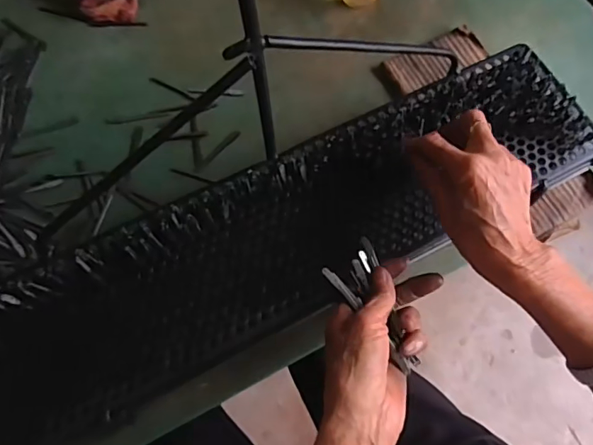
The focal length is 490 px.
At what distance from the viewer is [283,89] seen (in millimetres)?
576

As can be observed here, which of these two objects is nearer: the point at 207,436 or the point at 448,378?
the point at 207,436

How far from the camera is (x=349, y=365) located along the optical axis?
32.4cm

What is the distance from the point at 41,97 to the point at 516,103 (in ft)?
1.667

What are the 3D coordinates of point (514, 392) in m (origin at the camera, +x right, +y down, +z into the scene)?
(0.462, 0.359, 1.018)

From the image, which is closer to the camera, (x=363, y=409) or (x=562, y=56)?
(x=363, y=409)

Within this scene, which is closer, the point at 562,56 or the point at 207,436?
the point at 207,436

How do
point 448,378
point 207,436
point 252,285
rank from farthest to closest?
point 448,378, point 207,436, point 252,285

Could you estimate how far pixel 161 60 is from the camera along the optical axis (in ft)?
1.922

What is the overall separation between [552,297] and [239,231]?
0.849 feet

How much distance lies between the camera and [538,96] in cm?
47.0

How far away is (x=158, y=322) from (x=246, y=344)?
75 mm

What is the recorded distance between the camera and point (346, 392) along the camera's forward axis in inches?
12.37

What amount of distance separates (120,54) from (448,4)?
0.410 metres

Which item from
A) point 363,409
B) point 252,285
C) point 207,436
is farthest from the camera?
point 207,436

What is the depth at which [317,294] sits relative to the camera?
0.424m

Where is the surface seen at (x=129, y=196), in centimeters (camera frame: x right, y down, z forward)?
(-17.3, -2.7, 52.2)

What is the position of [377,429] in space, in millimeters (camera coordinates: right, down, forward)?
(52, 131, 311)

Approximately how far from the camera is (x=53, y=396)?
15.58 inches

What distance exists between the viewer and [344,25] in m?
0.609

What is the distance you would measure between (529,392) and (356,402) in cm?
85.6

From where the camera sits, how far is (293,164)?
17.50 inches

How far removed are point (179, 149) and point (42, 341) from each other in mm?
234
